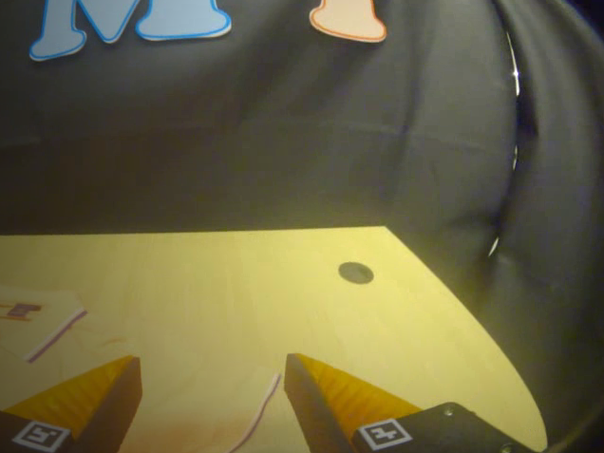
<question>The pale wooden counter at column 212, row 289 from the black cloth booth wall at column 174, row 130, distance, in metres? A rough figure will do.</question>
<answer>Approx. 0.29 metres</answer>
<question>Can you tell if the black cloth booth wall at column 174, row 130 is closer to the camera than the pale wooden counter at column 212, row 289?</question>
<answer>No</answer>
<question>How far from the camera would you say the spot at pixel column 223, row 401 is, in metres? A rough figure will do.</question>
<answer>Approx. 0.22 metres</answer>
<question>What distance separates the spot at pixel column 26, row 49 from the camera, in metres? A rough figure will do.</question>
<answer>Approx. 0.26 metres</answer>
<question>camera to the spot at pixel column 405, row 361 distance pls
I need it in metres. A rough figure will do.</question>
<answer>Approx. 0.30 metres</answer>
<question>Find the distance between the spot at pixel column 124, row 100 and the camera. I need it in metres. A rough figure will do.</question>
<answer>Approx. 0.38 metres</answer>
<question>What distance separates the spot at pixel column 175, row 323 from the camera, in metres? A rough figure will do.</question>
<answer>Approx. 0.30 metres</answer>
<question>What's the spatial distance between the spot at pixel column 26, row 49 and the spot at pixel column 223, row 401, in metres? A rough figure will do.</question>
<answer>Approx. 0.65 metres</answer>
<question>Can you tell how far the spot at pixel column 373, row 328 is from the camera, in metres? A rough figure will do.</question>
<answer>Approx. 0.34 metres</answer>
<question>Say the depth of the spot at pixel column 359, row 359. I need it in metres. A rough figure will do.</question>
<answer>Approx. 0.30 metres</answer>
